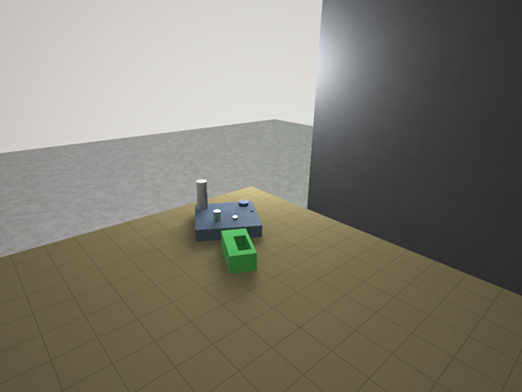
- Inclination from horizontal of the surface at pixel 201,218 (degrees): 0
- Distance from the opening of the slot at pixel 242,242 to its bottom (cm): 2
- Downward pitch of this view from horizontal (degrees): 21
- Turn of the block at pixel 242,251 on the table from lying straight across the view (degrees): 76
